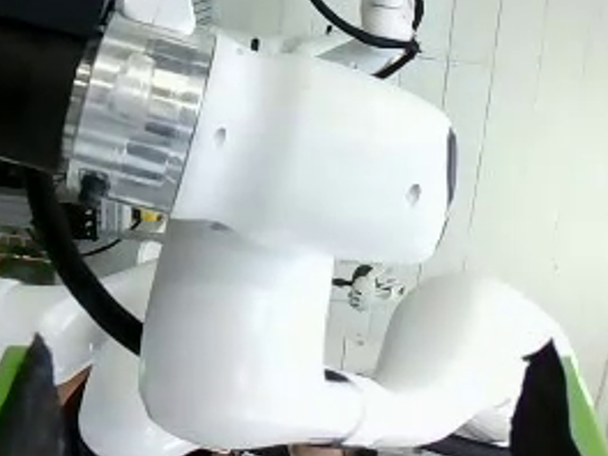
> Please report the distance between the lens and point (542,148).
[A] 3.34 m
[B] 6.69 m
[A] 3.34 m
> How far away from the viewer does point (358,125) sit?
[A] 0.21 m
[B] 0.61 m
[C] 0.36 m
[C] 0.36 m
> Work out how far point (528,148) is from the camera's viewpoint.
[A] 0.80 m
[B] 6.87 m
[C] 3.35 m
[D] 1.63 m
[C] 3.35 m
